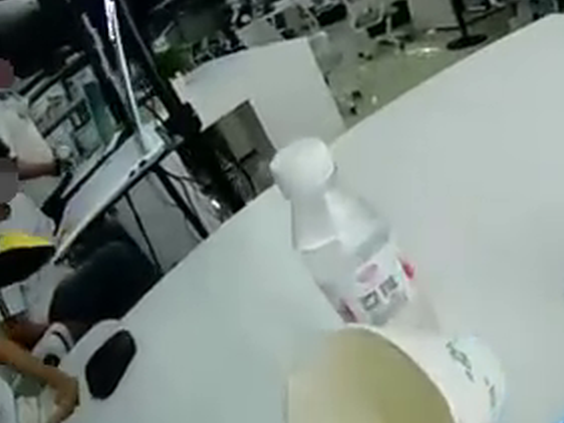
[request] I'd like to know the distance between the point at (486, 193) and the point at (324, 139). Measure in cm.
[reply] approx. 187.5 cm
[request] Checking: how far is the point at (312, 5) from my camera right now (cm)?
[reply] approx. 510.3 cm
[request] For the point at (93, 163) and the point at (486, 193), how much farther from the camera is the first (cm)?
[reply] approx. 101.7 cm
[request] So how far is the point at (462, 289) from the point at (542, 163) (cm)?
[reply] approx. 18.8 cm
[request] Camera-to-point at (462, 289) range (cm)?
[reply] approx. 32.1 cm
[request] Depth to the point at (324, 139), please. Measure in cm.
[reply] approx. 223.9 cm
[request] Depth to the point at (542, 163), please. Measure in cm.
[reply] approx. 38.9 cm
[request] Compute the depth of the point at (464, 247) in camera coordinates. Measure in cm.
[reply] approx. 35.7 cm
